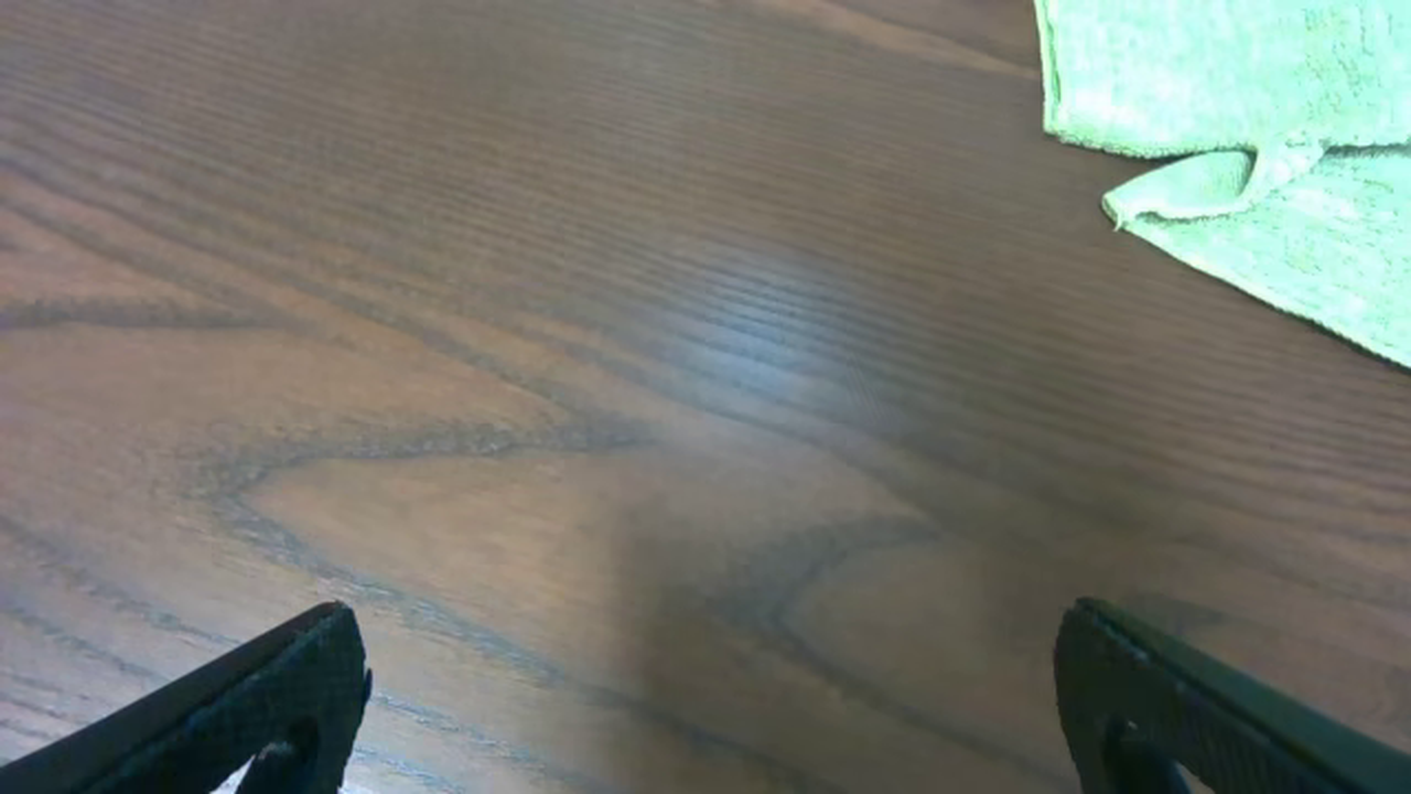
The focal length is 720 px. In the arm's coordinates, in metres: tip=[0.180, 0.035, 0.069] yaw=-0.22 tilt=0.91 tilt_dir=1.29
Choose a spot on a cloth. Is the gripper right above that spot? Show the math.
Cloth: pixel (1235, 133)
Going straight down, the gripper lands at: (672, 702)
Error right in the image ≈ 0.194 m
Error up in the image ≈ 0.186 m
Image right, in the arm's axes = (cos(yaw), sin(yaw)) = (cos(-0.22), sin(-0.22)) = (0.976, -0.218)
Image up, in the arm's axes = (-sin(yaw), cos(yaw)) = (0.218, 0.976)
Move = error right × image right + error up × image up = 0.194 × (0.976, -0.218) + 0.186 × (0.218, 0.976) = (0.230, 0.139) m
Goal = tip + move = (0.180, 0.035) + (0.230, 0.139) = (0.410, 0.174) m
Length of the move = √(0.230² + 0.139²) = 0.269 m
Lined up (within 0.02 m)? 0.269 ≥ 0.02, so no
